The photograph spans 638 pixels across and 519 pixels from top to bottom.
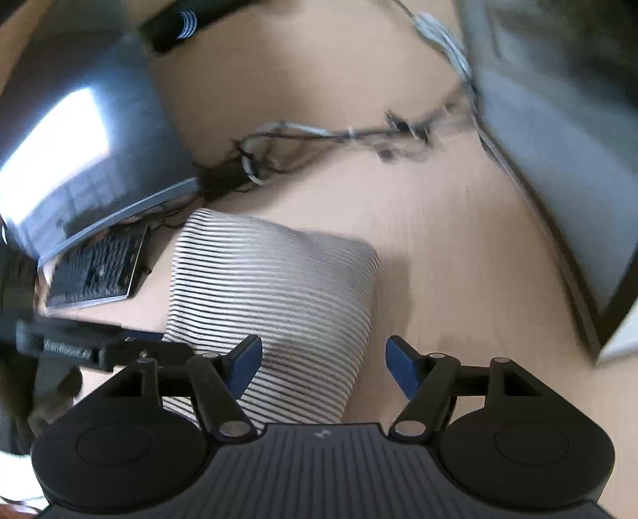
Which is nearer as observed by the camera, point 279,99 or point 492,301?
point 492,301

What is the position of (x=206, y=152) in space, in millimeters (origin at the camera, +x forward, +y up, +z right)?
(527, 239, -221)

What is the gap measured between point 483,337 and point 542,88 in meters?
0.19

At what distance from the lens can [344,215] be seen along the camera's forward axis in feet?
1.19

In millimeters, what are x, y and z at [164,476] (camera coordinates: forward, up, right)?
(38, -35, -27)

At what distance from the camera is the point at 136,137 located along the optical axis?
29.9 cm

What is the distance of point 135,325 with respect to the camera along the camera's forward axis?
0.37 meters

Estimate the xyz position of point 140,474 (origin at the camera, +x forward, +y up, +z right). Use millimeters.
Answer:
(37, -35, -32)

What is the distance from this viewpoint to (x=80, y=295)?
18.38 inches

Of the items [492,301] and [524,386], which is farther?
[492,301]

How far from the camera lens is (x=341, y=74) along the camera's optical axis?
1.286 feet

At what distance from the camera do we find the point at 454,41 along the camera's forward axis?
288mm

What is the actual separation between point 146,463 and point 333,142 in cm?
50.9

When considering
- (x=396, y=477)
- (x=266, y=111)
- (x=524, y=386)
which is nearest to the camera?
(x=396, y=477)

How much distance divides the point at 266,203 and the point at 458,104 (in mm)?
338

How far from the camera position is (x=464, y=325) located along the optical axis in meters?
0.22

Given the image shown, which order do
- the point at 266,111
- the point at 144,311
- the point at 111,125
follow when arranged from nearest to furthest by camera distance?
1. the point at 111,125
2. the point at 144,311
3. the point at 266,111

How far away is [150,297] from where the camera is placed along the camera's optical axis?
0.40 metres

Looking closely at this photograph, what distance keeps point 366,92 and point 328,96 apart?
6.2 centimetres

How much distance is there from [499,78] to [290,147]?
361mm

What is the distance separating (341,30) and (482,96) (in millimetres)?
225

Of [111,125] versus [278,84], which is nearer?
[111,125]

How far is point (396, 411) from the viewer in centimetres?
19.2
